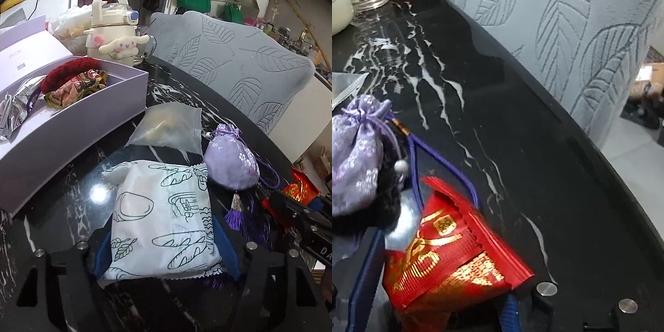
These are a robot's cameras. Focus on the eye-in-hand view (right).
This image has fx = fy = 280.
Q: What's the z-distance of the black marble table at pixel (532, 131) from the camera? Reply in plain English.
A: Depth: 7.2 in.
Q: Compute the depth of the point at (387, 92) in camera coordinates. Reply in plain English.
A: It's roughly 8.3 in from the lens.
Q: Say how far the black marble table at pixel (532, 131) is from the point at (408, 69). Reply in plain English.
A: About 5.1 in, straight-line.
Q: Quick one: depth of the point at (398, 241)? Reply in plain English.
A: 5.2 in.
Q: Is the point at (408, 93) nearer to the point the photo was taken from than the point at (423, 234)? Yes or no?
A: no
